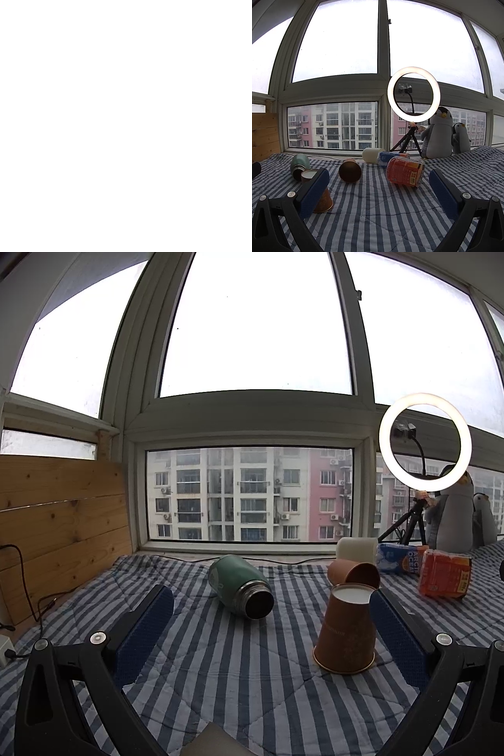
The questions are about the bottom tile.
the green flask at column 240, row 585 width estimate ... 7.4 cm
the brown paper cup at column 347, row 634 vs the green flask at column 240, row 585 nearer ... The brown paper cup
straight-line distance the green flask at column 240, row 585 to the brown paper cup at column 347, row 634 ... 16.4 cm
